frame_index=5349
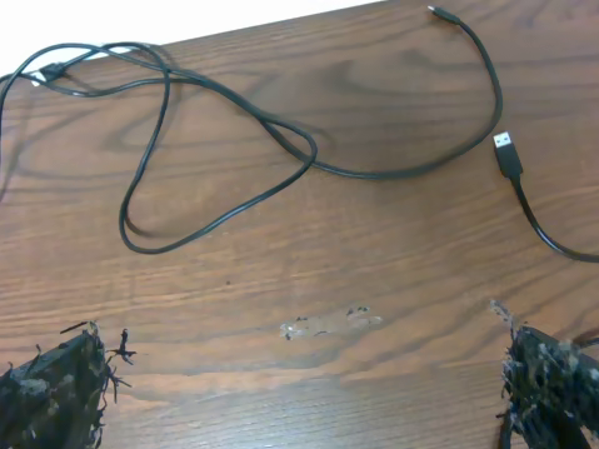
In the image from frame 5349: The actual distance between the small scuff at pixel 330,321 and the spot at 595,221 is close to twenty-three centimetres.
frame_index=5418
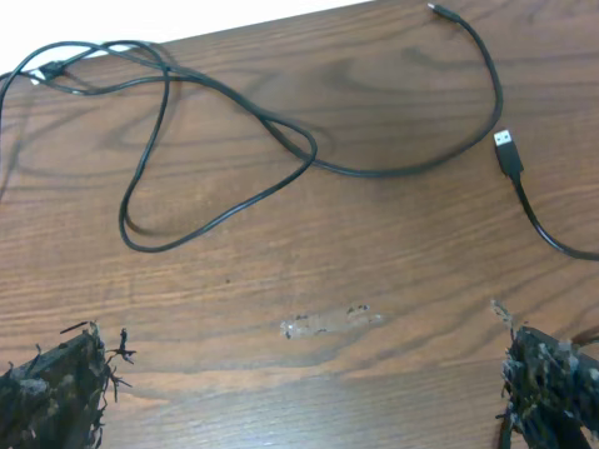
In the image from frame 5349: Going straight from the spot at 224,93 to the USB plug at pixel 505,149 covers twenty-six centimetres.
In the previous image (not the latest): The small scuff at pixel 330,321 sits thirty-three centimetres from the camera.
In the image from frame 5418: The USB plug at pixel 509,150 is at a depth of thirty-four centimetres.
